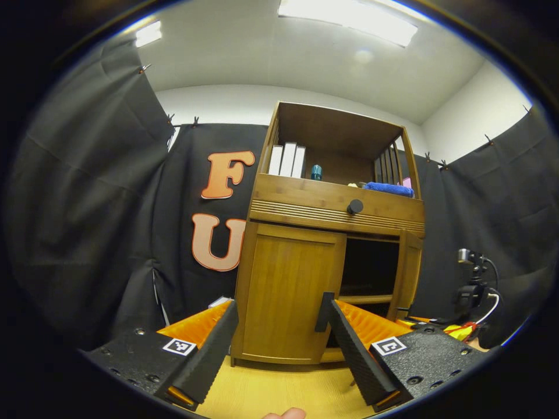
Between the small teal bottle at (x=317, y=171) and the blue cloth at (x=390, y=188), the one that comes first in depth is the blue cloth.
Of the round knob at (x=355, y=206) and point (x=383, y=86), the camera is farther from point (x=383, y=86).
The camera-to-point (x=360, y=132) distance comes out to 30.8 inches.
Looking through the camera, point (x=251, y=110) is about 71.9 inches away.
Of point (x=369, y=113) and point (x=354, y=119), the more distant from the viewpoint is point (x=369, y=113).
